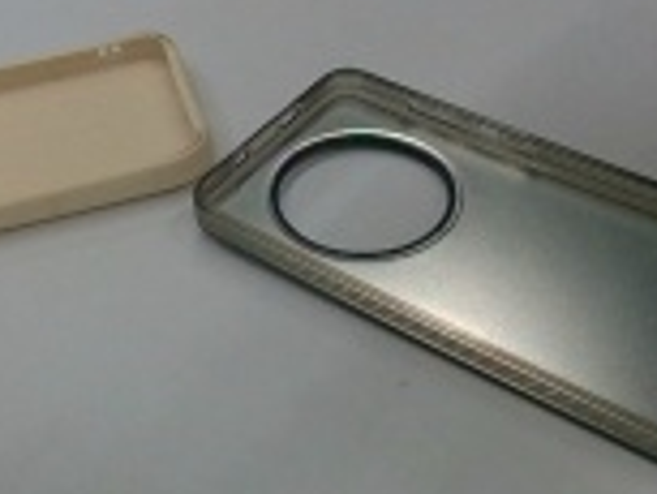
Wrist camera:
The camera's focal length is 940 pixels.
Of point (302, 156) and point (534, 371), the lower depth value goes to point (534, 371).
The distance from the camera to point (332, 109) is 315mm.
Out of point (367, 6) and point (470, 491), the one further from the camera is point (367, 6).
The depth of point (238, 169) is 291mm.
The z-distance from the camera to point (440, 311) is 246mm.
